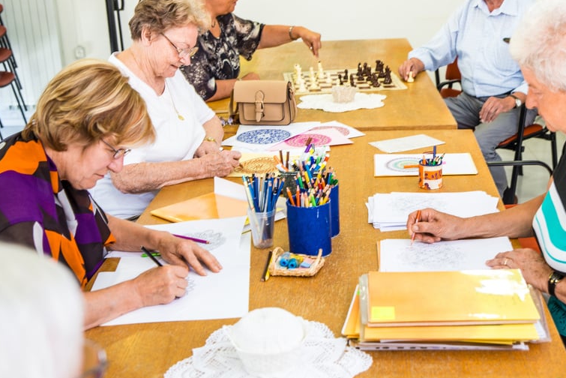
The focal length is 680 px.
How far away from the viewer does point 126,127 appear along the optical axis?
5.19 ft

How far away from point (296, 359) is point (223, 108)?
2.10 m

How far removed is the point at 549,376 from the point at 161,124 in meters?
1.61

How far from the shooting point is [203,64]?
3223 mm

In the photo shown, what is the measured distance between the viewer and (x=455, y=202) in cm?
190

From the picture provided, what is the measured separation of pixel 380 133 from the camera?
2598 millimetres

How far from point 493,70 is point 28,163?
2.86 meters

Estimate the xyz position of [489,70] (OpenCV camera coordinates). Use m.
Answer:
(1.15, -0.66, 3.74)

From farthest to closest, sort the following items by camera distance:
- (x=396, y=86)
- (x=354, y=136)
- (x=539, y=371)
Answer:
(x=396, y=86)
(x=354, y=136)
(x=539, y=371)

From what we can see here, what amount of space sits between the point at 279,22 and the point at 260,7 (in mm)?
198

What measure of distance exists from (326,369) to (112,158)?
2.48 feet

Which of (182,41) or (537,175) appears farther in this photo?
(537,175)

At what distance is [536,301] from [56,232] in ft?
3.42

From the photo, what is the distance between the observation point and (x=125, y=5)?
5.90 meters

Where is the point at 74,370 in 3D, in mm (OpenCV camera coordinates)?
(-203, 177, 679)

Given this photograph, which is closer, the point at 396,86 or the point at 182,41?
the point at 182,41

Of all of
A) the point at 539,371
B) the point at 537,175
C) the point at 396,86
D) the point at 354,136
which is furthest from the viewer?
the point at 537,175

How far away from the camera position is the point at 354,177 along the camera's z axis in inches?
84.6

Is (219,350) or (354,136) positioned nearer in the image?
(219,350)

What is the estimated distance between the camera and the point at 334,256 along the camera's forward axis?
1.64m

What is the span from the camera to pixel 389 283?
135 cm

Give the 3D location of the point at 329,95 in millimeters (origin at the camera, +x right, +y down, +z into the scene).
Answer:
(220, -440, 3212)

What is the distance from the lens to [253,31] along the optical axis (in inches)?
151
